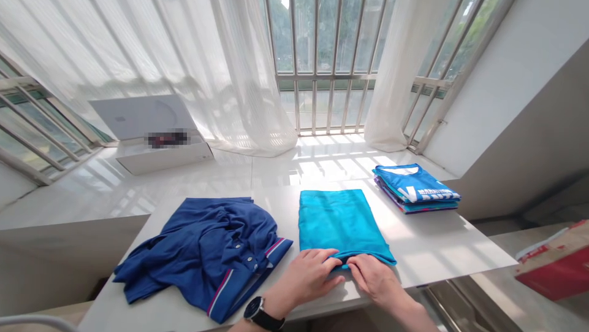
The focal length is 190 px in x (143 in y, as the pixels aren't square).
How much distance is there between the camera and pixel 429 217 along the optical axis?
510 mm

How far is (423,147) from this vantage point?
97.0cm

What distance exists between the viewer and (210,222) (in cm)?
51.2

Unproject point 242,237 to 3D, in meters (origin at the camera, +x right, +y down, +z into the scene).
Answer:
(-0.130, 0.238, 0.474)

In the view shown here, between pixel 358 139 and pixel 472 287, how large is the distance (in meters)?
1.055

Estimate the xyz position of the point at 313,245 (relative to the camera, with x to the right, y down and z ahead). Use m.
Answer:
(0.047, 0.258, 0.442)

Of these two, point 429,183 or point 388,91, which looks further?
point 388,91

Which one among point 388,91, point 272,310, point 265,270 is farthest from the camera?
point 388,91

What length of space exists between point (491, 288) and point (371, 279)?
0.606 metres

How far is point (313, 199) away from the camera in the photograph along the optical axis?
599mm

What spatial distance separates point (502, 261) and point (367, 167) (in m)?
0.617

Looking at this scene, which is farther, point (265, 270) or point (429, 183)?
point (429, 183)

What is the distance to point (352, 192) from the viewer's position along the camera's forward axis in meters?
0.612

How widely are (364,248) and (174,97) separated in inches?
47.20

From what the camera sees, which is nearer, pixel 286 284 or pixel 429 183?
pixel 286 284

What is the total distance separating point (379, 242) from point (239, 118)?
96.9 centimetres

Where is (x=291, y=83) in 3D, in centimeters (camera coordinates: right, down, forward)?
(-0.8, -56.5, 106.0)

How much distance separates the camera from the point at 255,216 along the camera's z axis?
51.9 centimetres

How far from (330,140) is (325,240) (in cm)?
89.5

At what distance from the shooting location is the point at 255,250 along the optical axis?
0.428m

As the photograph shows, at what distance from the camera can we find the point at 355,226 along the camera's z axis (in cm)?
48.9

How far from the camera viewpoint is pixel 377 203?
1.912ft

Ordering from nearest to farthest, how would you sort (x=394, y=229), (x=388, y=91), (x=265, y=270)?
(x=265, y=270), (x=394, y=229), (x=388, y=91)
